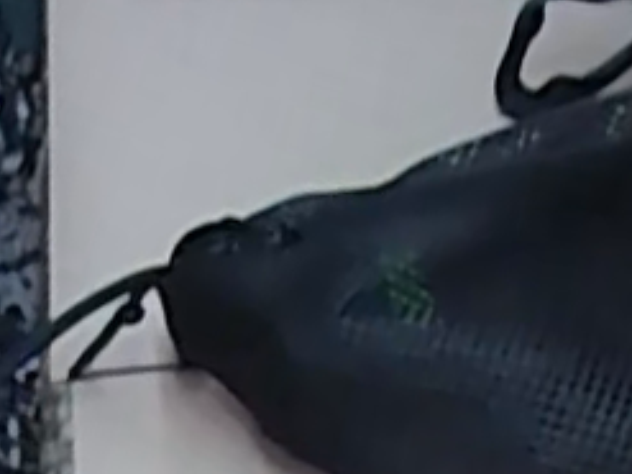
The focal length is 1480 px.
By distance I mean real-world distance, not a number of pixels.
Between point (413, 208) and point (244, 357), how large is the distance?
0.207 feet

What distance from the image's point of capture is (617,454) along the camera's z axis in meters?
0.402

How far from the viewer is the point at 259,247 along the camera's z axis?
40.8 cm

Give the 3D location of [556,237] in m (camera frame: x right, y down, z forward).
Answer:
(0.068, 0.000, 0.417)

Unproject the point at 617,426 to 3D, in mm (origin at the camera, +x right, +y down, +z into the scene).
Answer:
(83, 52, 403)

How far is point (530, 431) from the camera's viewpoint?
15.61 inches

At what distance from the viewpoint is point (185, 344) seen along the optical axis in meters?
0.441

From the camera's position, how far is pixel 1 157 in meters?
0.653

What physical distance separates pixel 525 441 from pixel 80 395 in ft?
0.441

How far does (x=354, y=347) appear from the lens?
1.304 ft

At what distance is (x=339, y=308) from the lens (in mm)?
399

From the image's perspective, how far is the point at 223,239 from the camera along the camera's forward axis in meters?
0.415

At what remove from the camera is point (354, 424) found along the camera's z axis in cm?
40.3

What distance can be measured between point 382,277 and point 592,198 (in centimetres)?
6.7

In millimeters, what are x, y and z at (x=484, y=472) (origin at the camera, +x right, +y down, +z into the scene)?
(46, 64, 401)

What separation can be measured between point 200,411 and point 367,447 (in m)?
0.061

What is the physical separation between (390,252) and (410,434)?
4.9 centimetres

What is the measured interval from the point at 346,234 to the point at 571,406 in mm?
77
